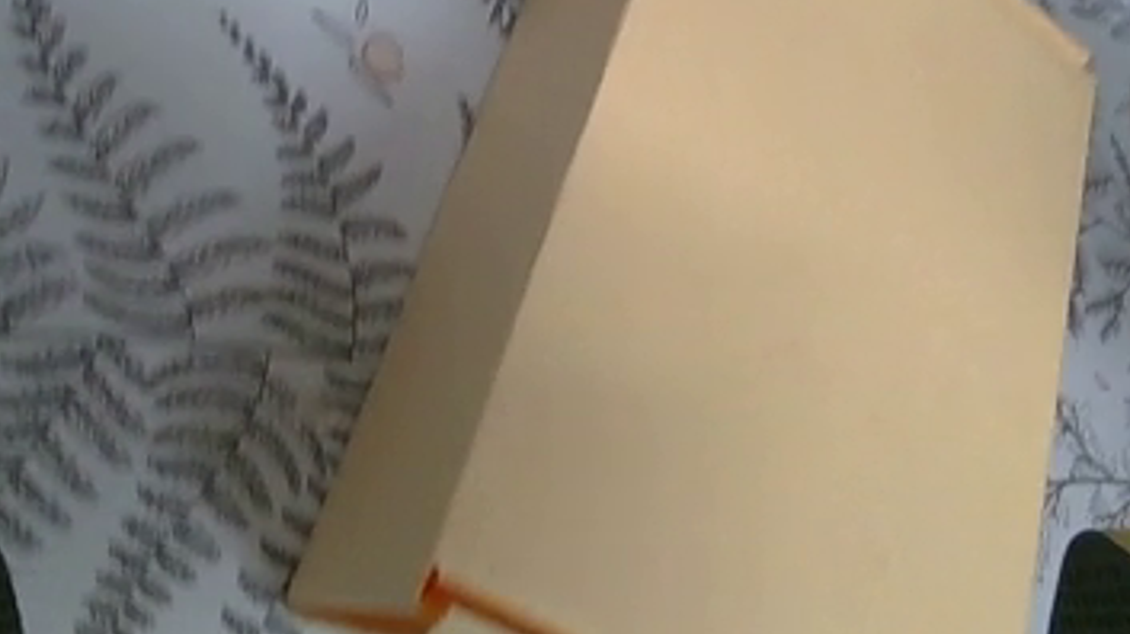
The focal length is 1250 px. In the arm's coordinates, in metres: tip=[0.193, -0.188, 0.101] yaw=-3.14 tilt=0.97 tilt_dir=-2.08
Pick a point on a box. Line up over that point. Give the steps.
Box: at (696, 472)
Where the gripper would land: (139, 596)
Gap right in the picture ≈ 0.059 m
Gap up in the picture ≈ 0.016 m
Picture right, in the arm's axes = (cos(yaw), sin(yaw)) = (cos(-3.14), sin(-3.14)) = (-1.000, -0.002)
Picture up, in the arm's axes = (-sin(yaw), cos(yaw)) = (0.002, -1.000)
Move = gap right × picture right + gap up × picture up = 0.059 × (-1.000, -0.002) + 0.016 × (0.002, -1.000) = (-0.059, -0.016) m
Target = tip + move = (0.193, -0.188) + (-0.059, -0.016) = (0.134, -0.204) m
Length of the move = √((-0.059)² + (-0.016)²) = 0.061 m
Already lined up (within 0.02 m)? 0.061 ≥ 0.02, so no
